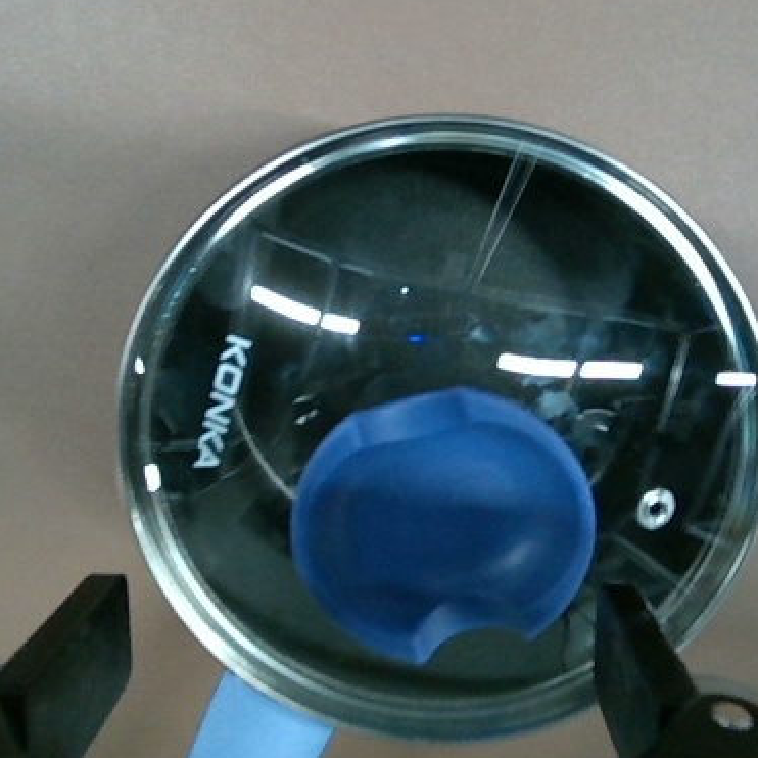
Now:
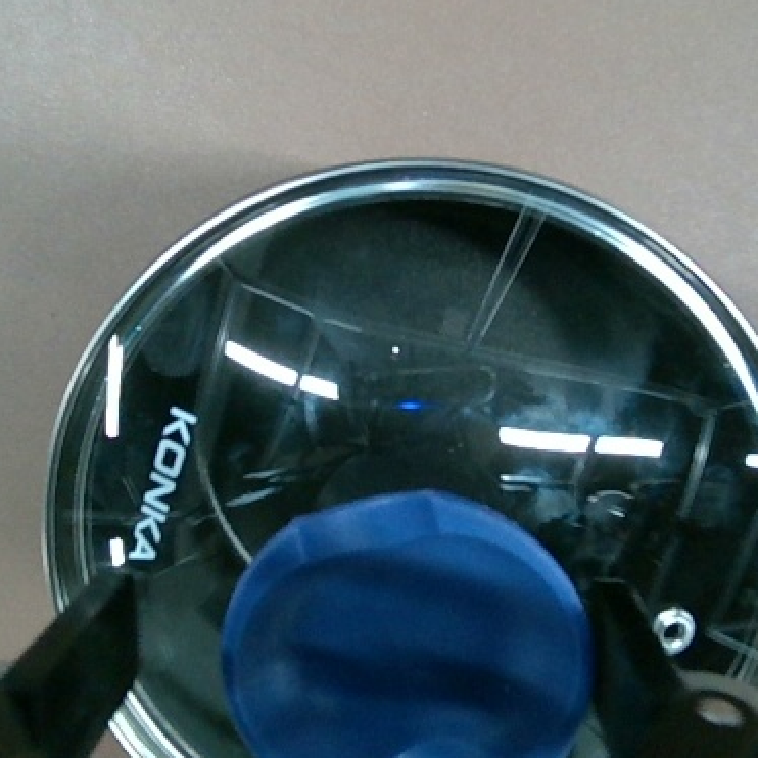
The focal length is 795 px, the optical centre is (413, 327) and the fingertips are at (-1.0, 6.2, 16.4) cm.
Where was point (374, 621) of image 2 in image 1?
[419, 495]
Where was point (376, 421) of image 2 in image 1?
[389, 352]
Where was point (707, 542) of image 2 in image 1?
[682, 452]
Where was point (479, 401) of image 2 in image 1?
[479, 333]
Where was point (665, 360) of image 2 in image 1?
[644, 290]
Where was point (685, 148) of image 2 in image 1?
[660, 98]
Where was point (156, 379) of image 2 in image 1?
[211, 312]
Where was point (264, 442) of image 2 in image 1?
[299, 368]
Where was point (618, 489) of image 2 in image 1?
[602, 407]
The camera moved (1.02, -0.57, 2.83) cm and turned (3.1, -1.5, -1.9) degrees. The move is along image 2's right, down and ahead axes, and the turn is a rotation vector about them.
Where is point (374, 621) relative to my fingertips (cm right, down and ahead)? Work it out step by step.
In image 1: (419, 495)
Lens distortion: small
With the camera's turn undone = (419, 495) rotated by (-3.1, 1.5, 1.9) degrees = (434, 541)
Disparity in y = 541 − 621 = -80 px
Pixels from centre = 541 − 327 = 214 px
Depth = (focal length × move down − pixels from centre × move ahead) / disparity = (795 × (-0.57) − 214 × 2.83) / (-80) = (-453.15 − 605.62) / (-80) = -1058.77 / (-80) = 13.2 cm
Right of the camera = (x − centre x) × depth / focal length = (374 − 413) × 13.2 / 795 = -0.6 cm
Down from the camera = (y − centre y) × depth / focal length = (621 − 327) × 13.2 / 795 = 4.9 cm
Offset = (right, down, depth) − fingertips = (-0.6, 4.9, 13.2) − (-1.0, 6.2, 16.4) = (0.4, -1.3, -3.2) cm
Between the fingers? maybe
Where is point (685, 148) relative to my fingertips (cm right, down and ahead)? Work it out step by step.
In image 1: (660, 98)
Lens distortion: small
With the camera's turn undone = (660, 98) rotated by (-3.1, 1.5, 1.9) degrees = (686, 151)
Disparity in y = 151 − 148 = 3 px, too small to triangulate
Depth ≈ 24.3 cm
Right of the camera = (x − centre x) × depth / focal length = (685 − 413) × 24.3 / 795 = 8.3 cm
Down from the camera = (y − centre y) × depth / focal length = (148 − 327) × 24.3 / 795 = -5.5 cm
Offset = (right, down, depth) − fingertips = (8.3, -5.5, 24.3) − (-1.0, 6.2, 16.4) = (9.3, -11.7, 7.9) cm
Between the fingers? no
